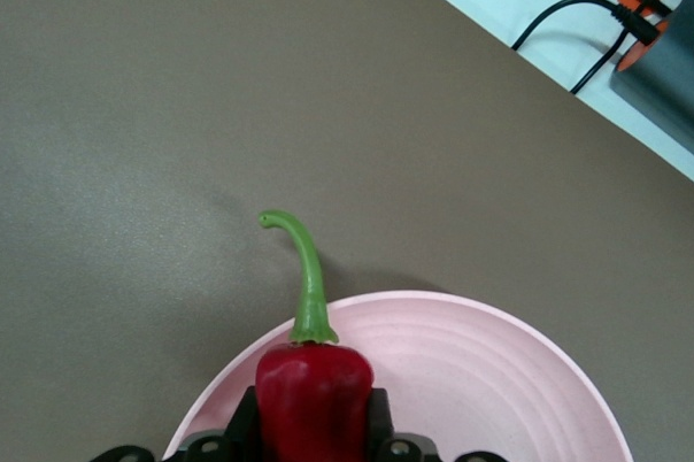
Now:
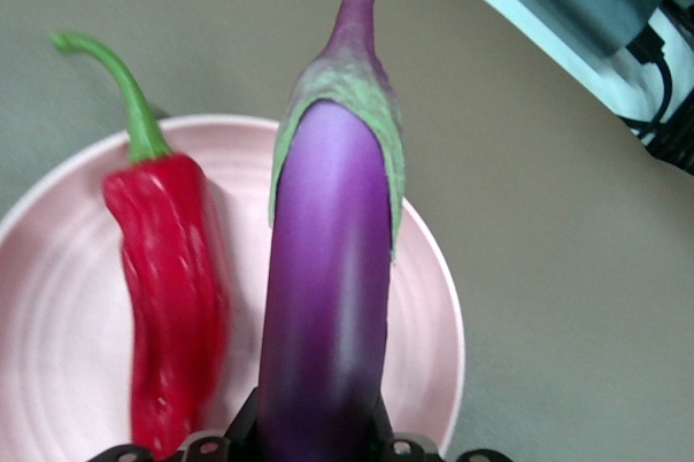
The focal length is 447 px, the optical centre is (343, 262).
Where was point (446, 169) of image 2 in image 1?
[593, 308]
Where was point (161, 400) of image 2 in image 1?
out of view
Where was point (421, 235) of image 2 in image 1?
[591, 399]
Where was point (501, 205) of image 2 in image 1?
[651, 341]
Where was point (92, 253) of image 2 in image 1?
hidden
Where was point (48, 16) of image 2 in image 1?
[206, 183]
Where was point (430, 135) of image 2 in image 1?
[575, 273]
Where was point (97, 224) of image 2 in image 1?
hidden
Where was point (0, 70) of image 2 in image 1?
[162, 240]
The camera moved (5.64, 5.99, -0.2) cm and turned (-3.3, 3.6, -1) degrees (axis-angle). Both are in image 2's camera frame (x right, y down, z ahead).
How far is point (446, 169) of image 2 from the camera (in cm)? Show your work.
Match in image 1: (593, 308)
Lens distortion: small
Corrected for the turn = (593, 308) rotated by (3.3, -3.6, 1) degrees = (556, 285)
Disparity in y = 285 - 169 = 116 px
Pixels from centre = 285 - 262 = 23 px
Depth = (focal length · move down - pixels from centre · move ahead) / disparity = (447 · 5.99 - 23 · (-0.2)) / 116 = (2677.53 - (-4.6)) / 116 = 2682.13 / 116 = 23.1 cm
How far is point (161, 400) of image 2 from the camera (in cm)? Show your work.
Match in image 1: out of view, so can't triangulate
Depth by eye ≈ 16.4 cm
